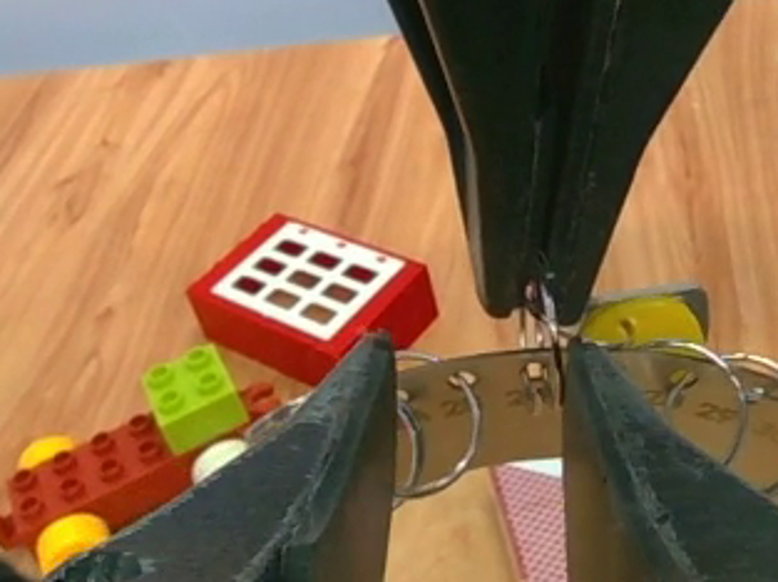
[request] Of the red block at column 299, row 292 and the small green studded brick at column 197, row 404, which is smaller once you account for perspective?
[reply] The small green studded brick.
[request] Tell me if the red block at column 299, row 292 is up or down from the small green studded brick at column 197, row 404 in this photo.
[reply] Up.
